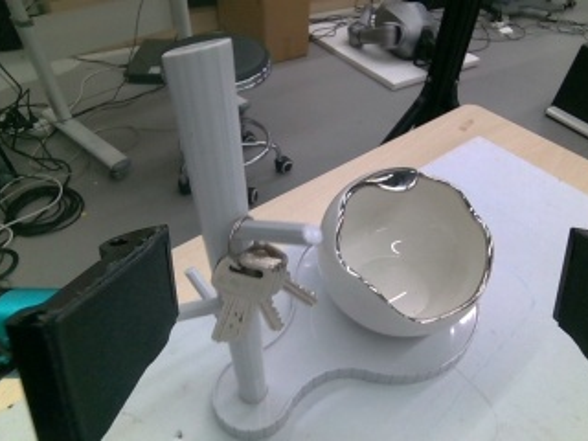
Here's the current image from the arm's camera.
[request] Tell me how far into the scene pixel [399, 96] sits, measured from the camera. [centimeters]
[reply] 198.8
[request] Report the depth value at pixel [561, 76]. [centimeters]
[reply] 218.5
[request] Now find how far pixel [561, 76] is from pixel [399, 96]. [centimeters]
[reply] 105.4
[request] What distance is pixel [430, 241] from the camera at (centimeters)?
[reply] 33.6
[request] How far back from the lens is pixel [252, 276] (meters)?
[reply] 0.161
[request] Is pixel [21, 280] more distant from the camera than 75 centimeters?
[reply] Yes
